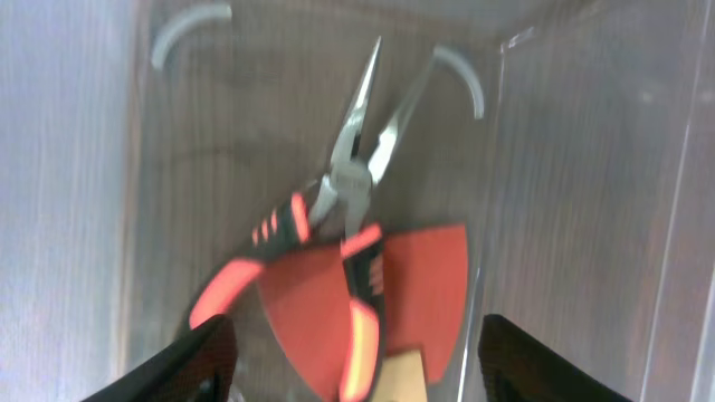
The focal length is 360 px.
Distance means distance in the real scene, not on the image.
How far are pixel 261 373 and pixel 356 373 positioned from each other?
4.4 centimetres

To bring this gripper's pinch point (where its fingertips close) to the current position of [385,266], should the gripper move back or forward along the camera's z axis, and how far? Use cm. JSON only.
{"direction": "forward", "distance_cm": 7.8}

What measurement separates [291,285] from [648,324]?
21.7cm

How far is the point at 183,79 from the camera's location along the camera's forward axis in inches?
5.94

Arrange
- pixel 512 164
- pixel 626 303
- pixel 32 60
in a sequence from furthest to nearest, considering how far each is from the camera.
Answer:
1. pixel 626 303
2. pixel 512 164
3. pixel 32 60

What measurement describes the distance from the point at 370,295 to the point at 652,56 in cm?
20.7

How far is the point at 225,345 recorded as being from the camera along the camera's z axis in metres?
0.088

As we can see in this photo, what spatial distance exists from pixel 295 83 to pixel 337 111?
2.2cm

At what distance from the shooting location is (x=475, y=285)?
0.612 ft

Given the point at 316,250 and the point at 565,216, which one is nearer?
the point at 316,250

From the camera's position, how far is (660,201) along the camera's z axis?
0.694 feet

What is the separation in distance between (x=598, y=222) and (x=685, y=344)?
0.106 m

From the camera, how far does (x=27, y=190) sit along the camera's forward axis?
142 mm

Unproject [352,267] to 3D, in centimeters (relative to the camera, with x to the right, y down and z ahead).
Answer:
(-0.1, 3.1, 16.5)

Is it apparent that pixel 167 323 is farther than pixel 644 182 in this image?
No

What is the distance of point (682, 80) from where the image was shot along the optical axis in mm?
208

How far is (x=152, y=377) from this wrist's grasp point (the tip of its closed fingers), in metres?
0.048

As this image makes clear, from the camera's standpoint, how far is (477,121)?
0.593ft

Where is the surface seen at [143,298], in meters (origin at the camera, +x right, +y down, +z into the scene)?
(-0.090, 0.043, 0.154)

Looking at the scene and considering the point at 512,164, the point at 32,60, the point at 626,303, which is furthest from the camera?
the point at 626,303

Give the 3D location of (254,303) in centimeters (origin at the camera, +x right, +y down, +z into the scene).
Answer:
(-4.5, 4.7, 16.3)

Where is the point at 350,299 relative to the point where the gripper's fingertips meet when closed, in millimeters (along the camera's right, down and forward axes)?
(-2, 11, 72)

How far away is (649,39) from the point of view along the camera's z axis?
7.91 inches

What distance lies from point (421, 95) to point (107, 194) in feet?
0.475

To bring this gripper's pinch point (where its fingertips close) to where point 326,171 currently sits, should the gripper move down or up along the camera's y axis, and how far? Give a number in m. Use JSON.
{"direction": "up", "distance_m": 0.048}

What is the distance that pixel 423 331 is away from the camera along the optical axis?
179mm

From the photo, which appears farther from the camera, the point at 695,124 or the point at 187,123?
the point at 695,124
